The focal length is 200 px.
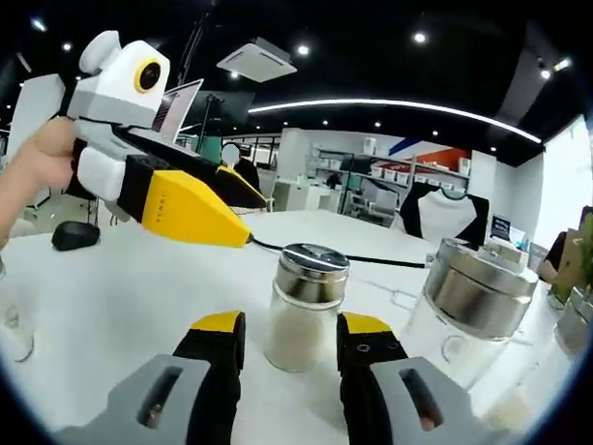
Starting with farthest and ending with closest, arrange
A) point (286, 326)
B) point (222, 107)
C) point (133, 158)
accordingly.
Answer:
point (222, 107)
point (286, 326)
point (133, 158)

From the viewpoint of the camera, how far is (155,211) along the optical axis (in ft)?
0.21

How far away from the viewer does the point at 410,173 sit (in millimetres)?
4052

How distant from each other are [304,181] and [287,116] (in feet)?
8.48

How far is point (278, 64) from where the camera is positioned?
229.6cm

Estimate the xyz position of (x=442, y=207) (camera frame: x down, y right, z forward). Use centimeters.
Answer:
(-7.0, 69.4, 79.1)

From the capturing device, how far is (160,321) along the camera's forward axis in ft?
0.44

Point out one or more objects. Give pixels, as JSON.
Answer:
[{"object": "big jar", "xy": [473, 311]}, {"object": "mouse", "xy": [74, 235]}]

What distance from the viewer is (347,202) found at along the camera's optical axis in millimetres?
4395

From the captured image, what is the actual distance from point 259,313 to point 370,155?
5.14 m

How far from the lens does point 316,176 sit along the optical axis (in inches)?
211.46

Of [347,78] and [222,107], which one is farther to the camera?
[347,78]

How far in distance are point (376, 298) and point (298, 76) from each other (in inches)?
159.58

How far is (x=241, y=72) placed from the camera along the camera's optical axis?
2.59 m

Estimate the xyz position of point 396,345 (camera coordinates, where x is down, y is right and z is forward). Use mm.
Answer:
(50, 41, 66)

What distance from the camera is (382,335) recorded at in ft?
0.24

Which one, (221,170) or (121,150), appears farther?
(221,170)

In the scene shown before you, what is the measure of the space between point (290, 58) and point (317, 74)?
0.84 metres
